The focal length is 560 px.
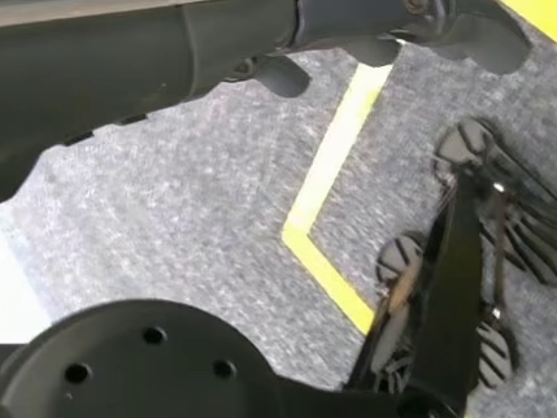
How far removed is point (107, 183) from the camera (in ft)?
4.167

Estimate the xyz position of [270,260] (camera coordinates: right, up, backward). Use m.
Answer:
(-0.009, -0.084, -0.941)

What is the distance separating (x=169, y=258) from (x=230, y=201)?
0.831 ft

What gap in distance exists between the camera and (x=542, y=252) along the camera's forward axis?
566 mm

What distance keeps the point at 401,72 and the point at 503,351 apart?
0.355 metres

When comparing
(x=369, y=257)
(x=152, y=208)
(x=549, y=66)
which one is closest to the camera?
(x=549, y=66)

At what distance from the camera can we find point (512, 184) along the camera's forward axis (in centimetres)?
57.1

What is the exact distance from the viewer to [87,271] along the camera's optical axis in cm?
145.0

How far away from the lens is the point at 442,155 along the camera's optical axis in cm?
63.4

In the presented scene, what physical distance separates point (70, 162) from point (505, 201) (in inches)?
42.38

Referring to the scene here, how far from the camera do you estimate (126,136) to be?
1.161 m

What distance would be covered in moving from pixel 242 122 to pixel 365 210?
270 millimetres

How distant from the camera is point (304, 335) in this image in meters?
0.927

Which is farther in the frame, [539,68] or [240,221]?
[240,221]

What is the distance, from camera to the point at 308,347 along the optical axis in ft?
3.042

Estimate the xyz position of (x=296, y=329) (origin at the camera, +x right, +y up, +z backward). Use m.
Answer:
(0.033, -0.198, -0.938)

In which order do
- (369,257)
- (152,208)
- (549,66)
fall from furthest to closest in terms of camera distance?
(152,208)
(369,257)
(549,66)

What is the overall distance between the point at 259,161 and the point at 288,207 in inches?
3.44

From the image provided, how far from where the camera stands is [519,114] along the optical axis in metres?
0.558

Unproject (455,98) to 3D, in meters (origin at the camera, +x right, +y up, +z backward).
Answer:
(0.200, 0.126, -0.610)

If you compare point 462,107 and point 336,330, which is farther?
point 336,330

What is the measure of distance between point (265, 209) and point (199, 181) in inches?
6.58

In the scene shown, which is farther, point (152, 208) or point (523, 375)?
point (152, 208)
